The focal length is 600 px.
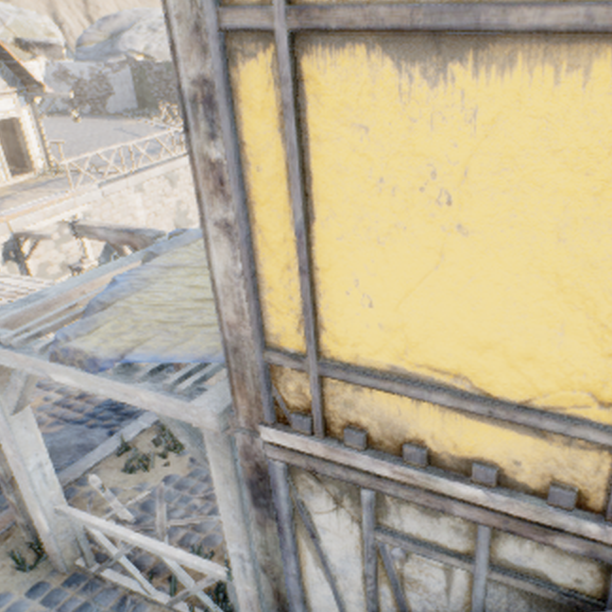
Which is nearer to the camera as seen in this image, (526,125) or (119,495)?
(526,125)

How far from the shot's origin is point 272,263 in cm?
348

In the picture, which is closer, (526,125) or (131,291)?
(526,125)

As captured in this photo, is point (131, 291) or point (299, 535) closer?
point (299, 535)

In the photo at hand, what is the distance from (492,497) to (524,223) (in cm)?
156

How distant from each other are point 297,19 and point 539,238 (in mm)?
1424

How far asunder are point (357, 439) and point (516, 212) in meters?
1.68

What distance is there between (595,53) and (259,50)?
152 cm

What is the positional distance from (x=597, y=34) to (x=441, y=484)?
2362mm

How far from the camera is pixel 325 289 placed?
3345 mm

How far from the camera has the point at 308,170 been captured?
3117 millimetres

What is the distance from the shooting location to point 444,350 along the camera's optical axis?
307cm

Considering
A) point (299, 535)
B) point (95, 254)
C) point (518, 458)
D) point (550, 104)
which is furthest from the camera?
point (95, 254)

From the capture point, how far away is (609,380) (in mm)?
2621

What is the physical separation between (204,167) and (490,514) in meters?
2.48

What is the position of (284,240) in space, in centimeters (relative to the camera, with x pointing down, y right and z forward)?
(-33, -9, 337)

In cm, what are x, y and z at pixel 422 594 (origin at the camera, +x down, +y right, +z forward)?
(196, 79, 385)

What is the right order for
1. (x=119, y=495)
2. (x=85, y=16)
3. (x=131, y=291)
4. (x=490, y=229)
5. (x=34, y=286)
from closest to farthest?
1. (x=490, y=229)
2. (x=131, y=291)
3. (x=119, y=495)
4. (x=34, y=286)
5. (x=85, y=16)

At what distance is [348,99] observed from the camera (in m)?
2.85

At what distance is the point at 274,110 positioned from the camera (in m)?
3.10

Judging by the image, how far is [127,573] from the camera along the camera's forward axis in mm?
6938

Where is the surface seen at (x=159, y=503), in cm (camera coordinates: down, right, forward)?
(255, -181, 789)

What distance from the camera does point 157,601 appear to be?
644 centimetres
